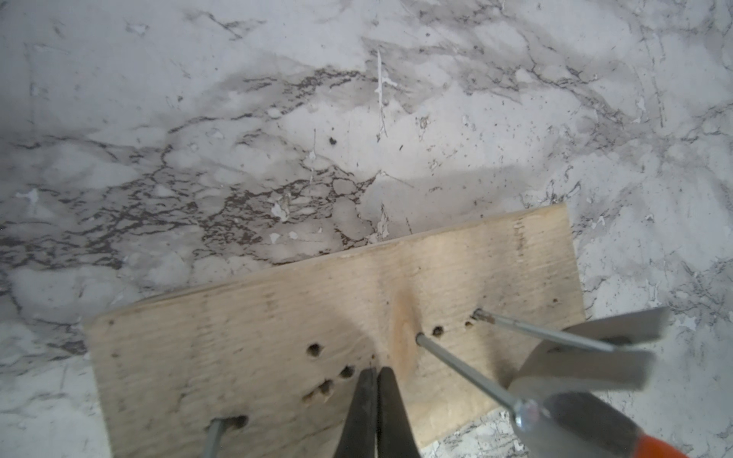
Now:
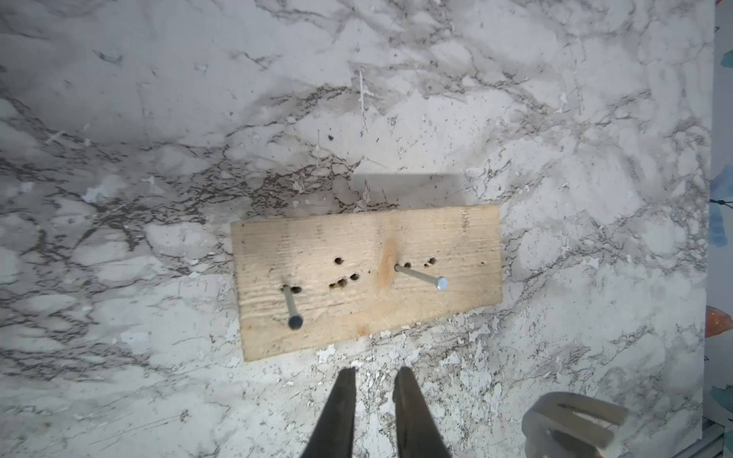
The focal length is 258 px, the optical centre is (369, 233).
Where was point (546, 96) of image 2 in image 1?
[620, 101]
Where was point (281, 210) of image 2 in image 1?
[250, 247]
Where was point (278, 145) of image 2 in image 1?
[251, 149]
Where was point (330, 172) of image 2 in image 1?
[330, 191]
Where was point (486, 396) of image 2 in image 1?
out of view
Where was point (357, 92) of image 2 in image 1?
[374, 79]
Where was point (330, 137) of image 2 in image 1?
[332, 141]
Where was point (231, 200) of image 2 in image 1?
[169, 231]
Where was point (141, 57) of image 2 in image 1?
[37, 5]
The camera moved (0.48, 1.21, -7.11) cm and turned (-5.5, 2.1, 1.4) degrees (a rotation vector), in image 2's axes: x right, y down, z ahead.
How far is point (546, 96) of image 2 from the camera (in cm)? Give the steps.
Same point in image 1: (620, 101)
Lens distortion: small, but non-square pixels can throw off triangulation
Estimated depth: about 28.1 cm
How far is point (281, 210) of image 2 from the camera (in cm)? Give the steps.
Same point in image 1: (250, 247)
Lens distortion: small
Without the rotation = (250, 247) rotated by (5.5, -2.1, -1.4) degrees = (239, 225)
Disparity in x = 239 - 281 = -42 px
Pixels from centre = 239 - 369 = -130 px
Depth = (focal length * move right - pixels from centre * move ahead) / disparity = (258 * 0.48 - (-130) * (-7.11)) / (-42) = (123.84 - 924.3) / (-42) = -800.46 / (-42) = 19.1 cm
